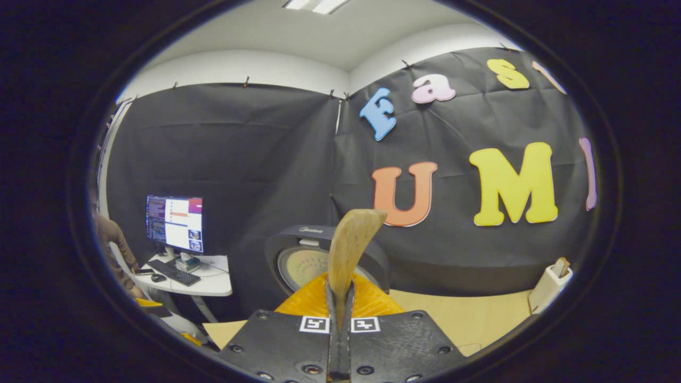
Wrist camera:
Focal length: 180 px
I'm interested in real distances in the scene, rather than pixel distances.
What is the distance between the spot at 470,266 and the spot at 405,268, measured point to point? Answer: 12.4 inches.
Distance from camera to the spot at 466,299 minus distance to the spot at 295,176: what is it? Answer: -24.6 inches.
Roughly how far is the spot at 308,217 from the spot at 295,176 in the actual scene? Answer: 12.3 inches.
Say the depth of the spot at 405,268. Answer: 28.5 inches.
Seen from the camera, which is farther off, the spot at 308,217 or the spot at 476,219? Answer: The spot at 308,217.
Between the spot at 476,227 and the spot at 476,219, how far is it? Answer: 1.3 inches.
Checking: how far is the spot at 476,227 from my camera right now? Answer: 19.1 inches.
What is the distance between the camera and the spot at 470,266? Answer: 18.8 inches.
